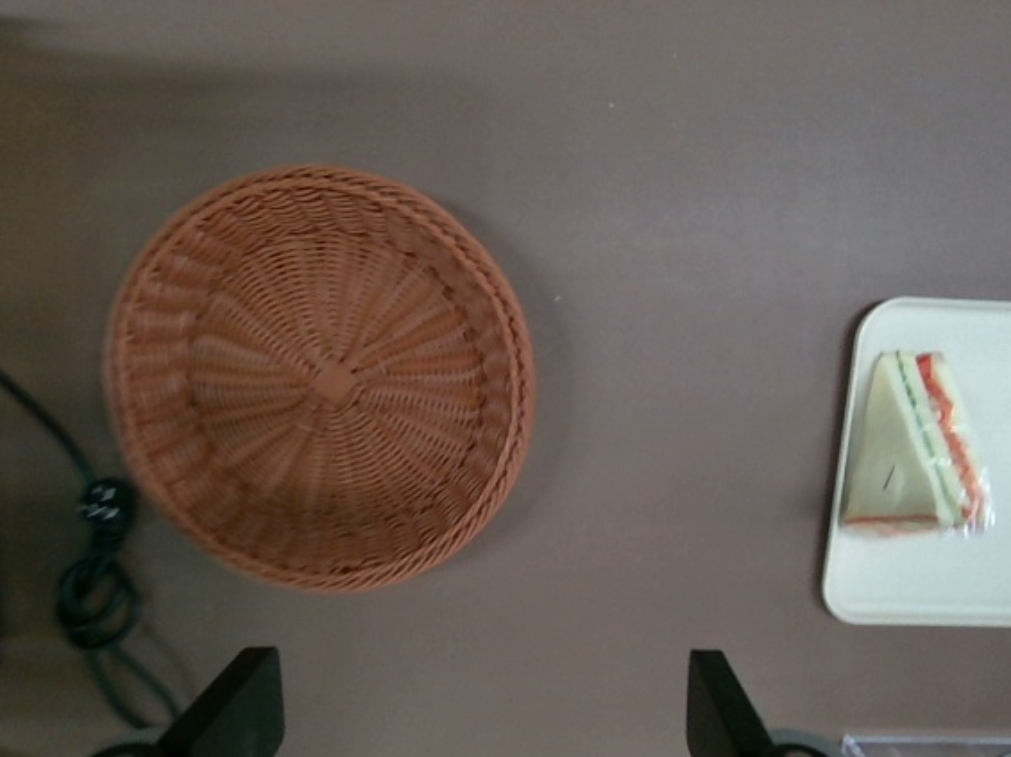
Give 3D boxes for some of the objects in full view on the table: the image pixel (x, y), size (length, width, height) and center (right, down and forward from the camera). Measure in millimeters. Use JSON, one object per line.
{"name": "brown wicker basket", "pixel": [321, 376], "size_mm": [283, 281, 59], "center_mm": [-126, 5, 508]}

